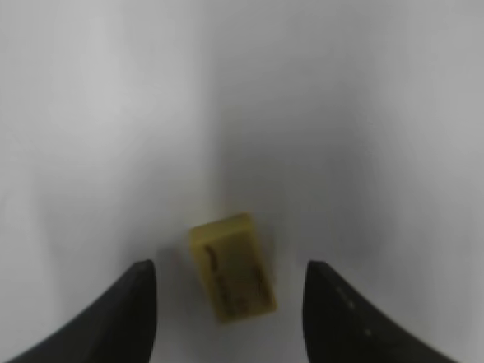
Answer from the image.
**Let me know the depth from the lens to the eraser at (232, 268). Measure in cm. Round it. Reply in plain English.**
The eraser at (232, 268) sits about 13 cm away.

